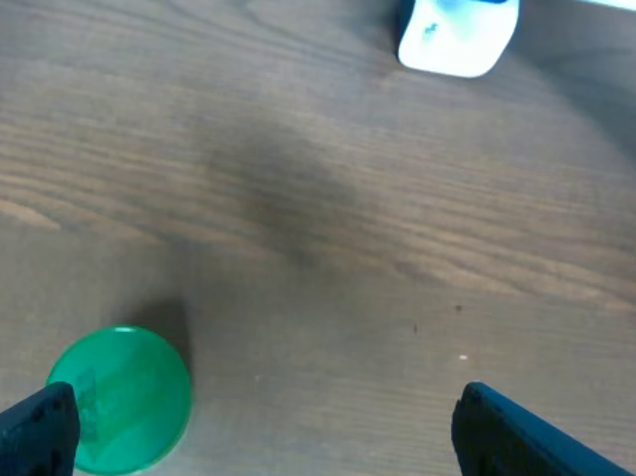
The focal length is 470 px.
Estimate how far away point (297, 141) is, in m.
0.379
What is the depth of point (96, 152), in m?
0.351
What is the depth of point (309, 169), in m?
0.369
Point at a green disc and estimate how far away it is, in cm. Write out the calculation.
Pixel: (121, 366)
Edge pixels: (101, 331), (148, 466)
Span in the image = √((148 − 101)² + (466 − 331)²) = 143 px
Actual span ≈ 6.2 cm
Depth = focal length × actual span / span in the image = 470 × 6.2 / 143 = 20.4 cm
